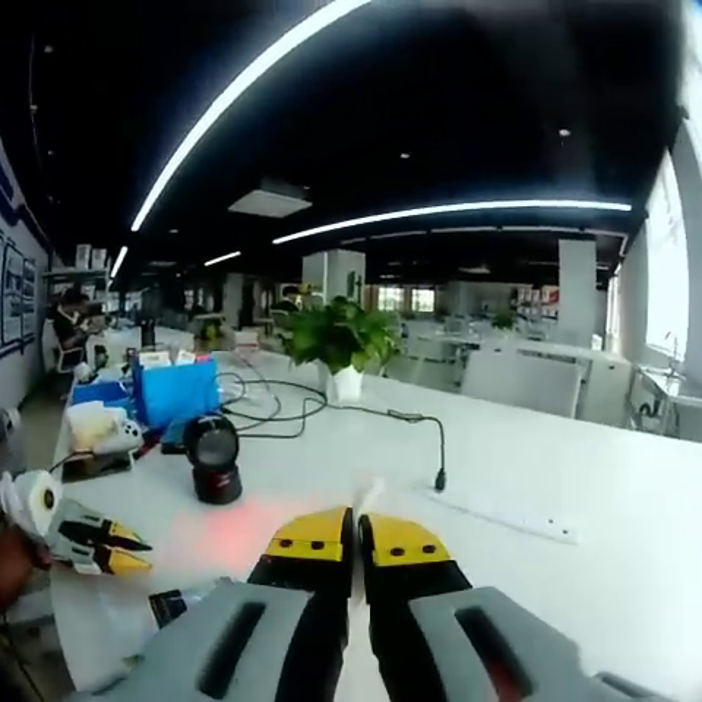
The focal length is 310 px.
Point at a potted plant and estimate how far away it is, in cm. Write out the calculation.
Pixel: (340, 338)
Edge pixels: (297, 312), (366, 364)
Size in pixels = √((366 - 297)² + (364 - 312)²) = 86 px
Physical size ≈ 25.7 cm
Distance = focal length · physical size / size in pixels = 310 · 25.7 / 86 = 92.6 cm
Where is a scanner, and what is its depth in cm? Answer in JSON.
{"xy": [211, 462], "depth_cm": 39.1}
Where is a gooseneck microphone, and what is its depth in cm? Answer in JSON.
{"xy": [440, 478], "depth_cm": 47.5}
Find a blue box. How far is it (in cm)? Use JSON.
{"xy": [176, 392], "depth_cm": 65.2}
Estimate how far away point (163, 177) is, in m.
2.448
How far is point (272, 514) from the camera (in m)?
0.399
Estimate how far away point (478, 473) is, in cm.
53.4
